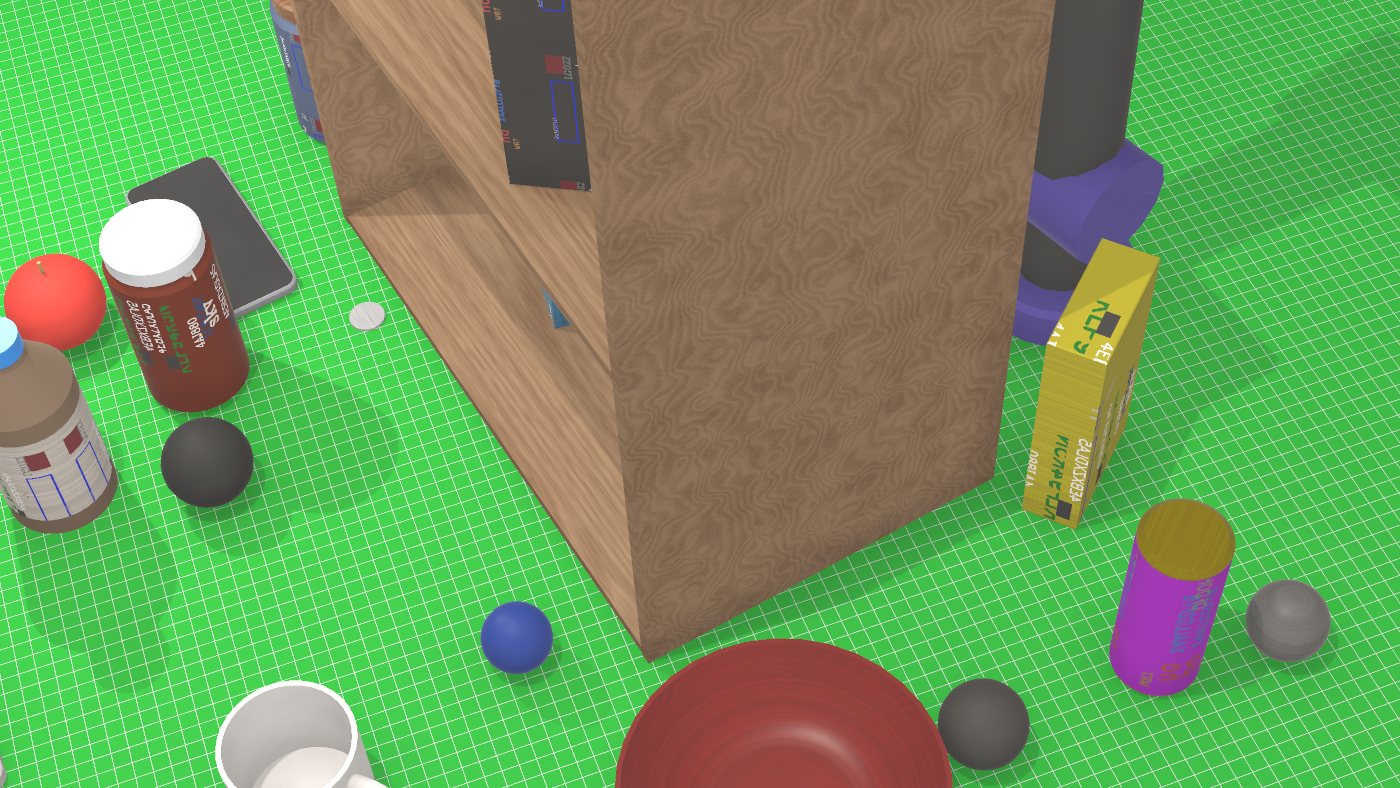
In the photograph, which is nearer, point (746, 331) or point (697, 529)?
point (746, 331)

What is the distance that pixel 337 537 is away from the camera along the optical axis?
133.8cm

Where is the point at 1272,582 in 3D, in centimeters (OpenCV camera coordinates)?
(33.4, 11.0, 125.1)

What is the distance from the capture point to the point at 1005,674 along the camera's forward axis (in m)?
1.26

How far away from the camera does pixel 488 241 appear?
147.3 cm

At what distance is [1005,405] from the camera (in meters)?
1.38

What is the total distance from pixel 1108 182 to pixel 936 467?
0.20 meters

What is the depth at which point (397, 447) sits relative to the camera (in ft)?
4.52

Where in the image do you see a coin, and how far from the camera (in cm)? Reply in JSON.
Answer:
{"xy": [367, 316], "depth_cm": 144.3}

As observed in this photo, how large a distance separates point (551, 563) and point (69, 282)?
1.227ft

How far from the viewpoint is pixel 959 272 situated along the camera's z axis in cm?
115.7

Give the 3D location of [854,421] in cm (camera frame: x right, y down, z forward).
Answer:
(8.7, 1.5, 120.7)

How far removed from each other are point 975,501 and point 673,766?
26.5cm

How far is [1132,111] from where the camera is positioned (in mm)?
1538

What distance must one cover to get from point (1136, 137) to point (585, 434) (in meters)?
0.46

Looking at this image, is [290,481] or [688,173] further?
[290,481]

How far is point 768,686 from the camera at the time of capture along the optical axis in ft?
4.07

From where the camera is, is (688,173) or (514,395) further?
(514,395)
